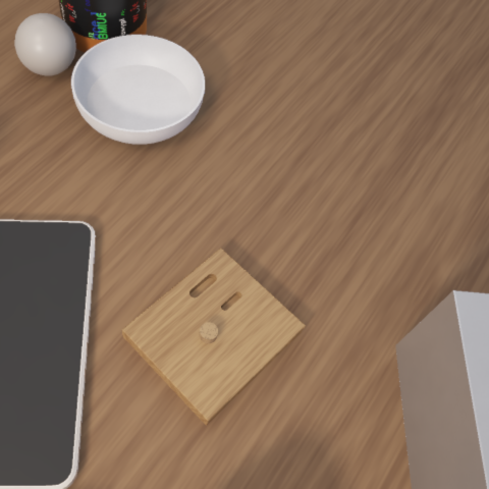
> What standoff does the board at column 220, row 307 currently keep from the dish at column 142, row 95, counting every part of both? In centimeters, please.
8
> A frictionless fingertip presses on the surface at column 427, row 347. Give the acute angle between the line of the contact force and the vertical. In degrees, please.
90
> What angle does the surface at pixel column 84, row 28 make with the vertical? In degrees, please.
0
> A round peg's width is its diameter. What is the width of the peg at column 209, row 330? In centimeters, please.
1
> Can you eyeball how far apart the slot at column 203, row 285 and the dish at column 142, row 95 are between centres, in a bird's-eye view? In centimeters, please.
14
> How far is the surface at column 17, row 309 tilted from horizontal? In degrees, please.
0
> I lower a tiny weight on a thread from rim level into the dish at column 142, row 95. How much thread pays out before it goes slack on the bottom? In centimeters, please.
2
